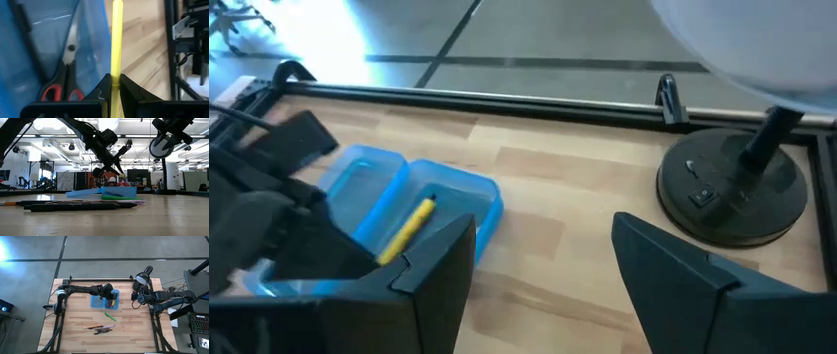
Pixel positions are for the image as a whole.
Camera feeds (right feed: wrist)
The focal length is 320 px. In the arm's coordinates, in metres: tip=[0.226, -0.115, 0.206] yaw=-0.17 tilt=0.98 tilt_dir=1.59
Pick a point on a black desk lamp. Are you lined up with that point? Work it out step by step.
Black desk lamp: pixel (735, 182)
Where the gripper would land if it went straight down: (601, 331)
Offset right in the picture ≈ 0.143 m
Offset up in the picture ≈ 0.120 m
Picture right, in the arm's axes = (cos(yaw), sin(yaw)) = (cos(-0.17), sin(-0.17)) = (0.986, -0.169)
Picture up, in the arm's axes = (-sin(yaw), cos(yaw)) = (0.169, 0.986)
Move = offset right × picture right + offset up × picture up = 0.143 × (0.986, -0.169) + 0.120 × (0.169, 0.986) = (0.161, 0.094) m
New position = tip + move = (0.226, -0.115) + (0.161, 0.094) = (0.387, -0.021) m
Length of the move = √(0.161² + 0.094²) = 0.186 m
Lined up (within 0.02 m)? 0.186 ≥ 0.02, so no
